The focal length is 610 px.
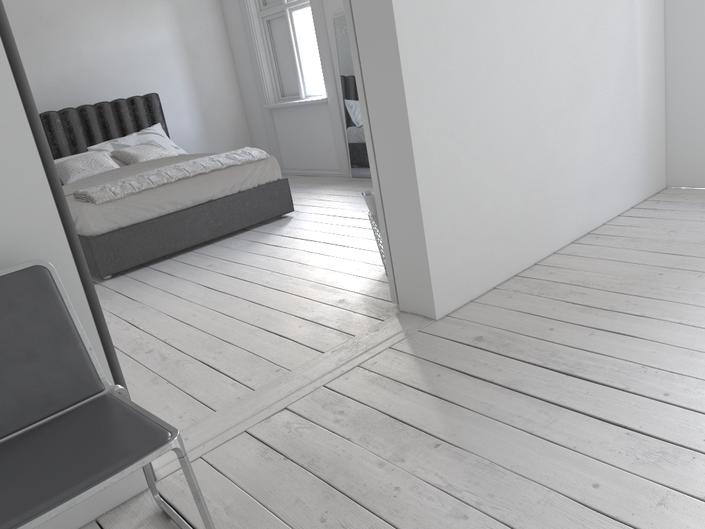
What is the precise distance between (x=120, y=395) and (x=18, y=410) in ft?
0.73

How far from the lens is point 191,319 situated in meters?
3.18

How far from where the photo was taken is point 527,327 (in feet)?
8.04

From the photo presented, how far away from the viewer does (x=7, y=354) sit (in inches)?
56.0

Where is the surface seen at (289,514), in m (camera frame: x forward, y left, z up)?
(1.65, 0.17, -0.68)

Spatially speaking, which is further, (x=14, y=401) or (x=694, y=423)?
(x=694, y=423)

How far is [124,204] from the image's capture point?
164 inches

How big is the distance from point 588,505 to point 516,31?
2.08 metres

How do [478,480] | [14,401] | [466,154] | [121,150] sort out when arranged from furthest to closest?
[121,150] → [466,154] → [478,480] → [14,401]

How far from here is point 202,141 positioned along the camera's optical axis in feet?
23.6

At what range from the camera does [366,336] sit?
2621 mm

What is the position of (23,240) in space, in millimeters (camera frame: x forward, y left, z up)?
(1558, 841, 57)

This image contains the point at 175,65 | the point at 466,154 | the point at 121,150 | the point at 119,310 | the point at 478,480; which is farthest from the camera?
the point at 175,65

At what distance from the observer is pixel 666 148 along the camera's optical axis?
3.92 m

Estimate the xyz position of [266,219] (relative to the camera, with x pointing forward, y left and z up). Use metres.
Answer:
(4.91, 0.70, 0.35)

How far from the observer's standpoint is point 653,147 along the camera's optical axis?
381cm

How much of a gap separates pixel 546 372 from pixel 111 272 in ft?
10.2

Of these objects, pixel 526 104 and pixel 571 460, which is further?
pixel 526 104

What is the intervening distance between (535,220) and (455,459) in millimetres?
1644

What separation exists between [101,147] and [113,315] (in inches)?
116

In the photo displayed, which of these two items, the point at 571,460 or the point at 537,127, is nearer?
the point at 571,460

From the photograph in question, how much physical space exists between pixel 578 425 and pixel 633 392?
0.25 m

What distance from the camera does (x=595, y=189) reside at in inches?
134
